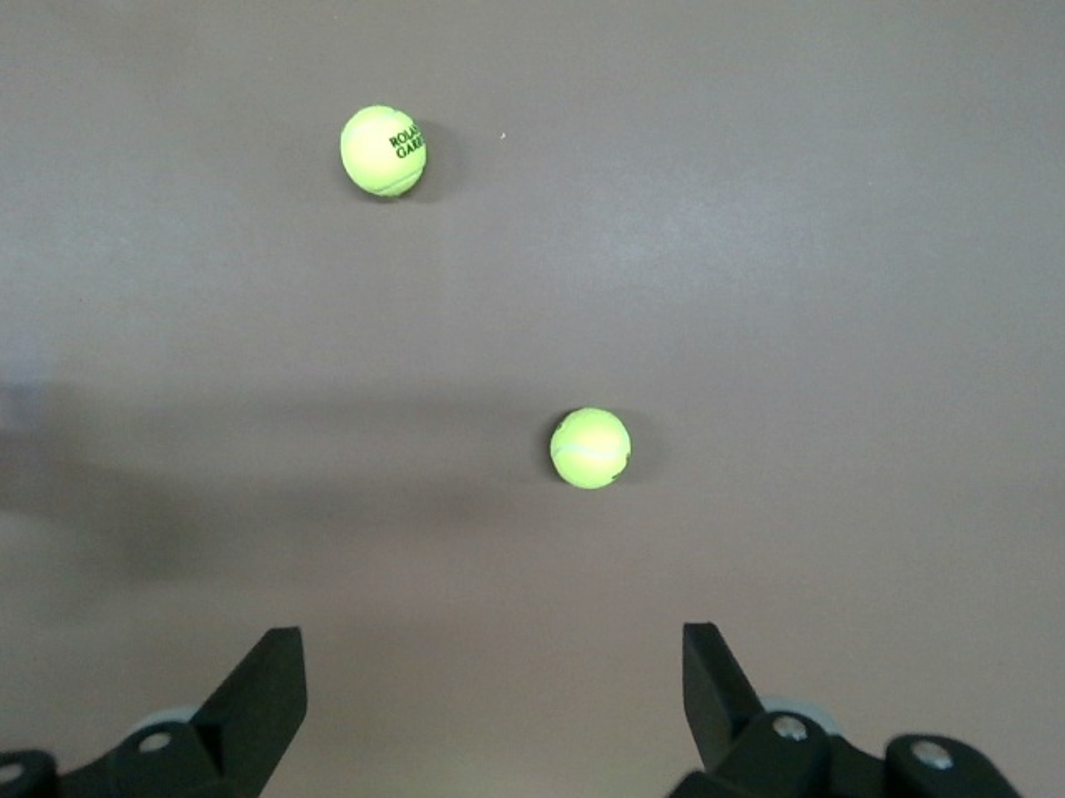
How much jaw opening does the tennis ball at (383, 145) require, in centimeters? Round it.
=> I'd estimate 6 centimeters.
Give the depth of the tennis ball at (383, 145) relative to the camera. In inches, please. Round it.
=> It's roughly 20 inches from the lens.
